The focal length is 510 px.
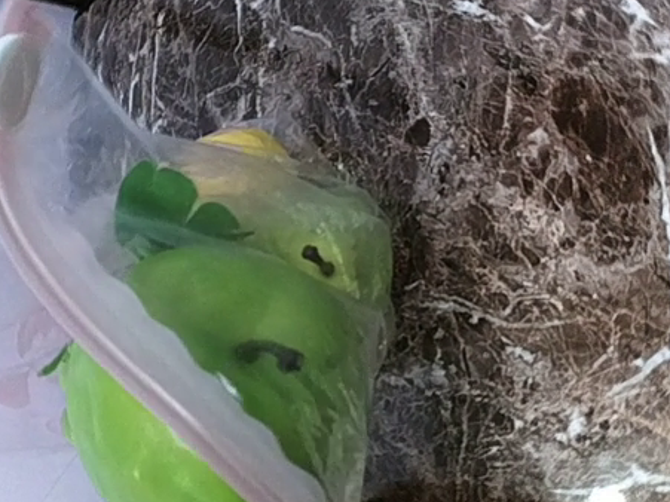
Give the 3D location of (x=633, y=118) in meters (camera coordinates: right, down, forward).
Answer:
(0.139, -0.062, 0.204)

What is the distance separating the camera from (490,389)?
0.253 m

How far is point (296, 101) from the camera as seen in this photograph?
330mm

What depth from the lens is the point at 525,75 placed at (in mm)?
236

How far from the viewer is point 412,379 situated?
0.282 m

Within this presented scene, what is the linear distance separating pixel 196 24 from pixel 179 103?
0.232ft

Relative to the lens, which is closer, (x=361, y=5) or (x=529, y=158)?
(x=529, y=158)

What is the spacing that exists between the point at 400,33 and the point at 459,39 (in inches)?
1.54

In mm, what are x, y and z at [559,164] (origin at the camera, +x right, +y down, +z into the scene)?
(109, -42, 228)

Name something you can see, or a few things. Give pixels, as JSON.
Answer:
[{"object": "zipper", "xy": [131, 352]}]

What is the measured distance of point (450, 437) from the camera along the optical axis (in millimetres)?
267

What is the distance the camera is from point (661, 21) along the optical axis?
190 mm

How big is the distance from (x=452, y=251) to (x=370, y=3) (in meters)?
0.160

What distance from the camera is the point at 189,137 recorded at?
0.400 meters

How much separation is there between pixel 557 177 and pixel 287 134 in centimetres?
18.0

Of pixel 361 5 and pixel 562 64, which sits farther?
pixel 361 5

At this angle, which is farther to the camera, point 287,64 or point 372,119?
point 287,64

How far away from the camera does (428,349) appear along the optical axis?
27.5cm
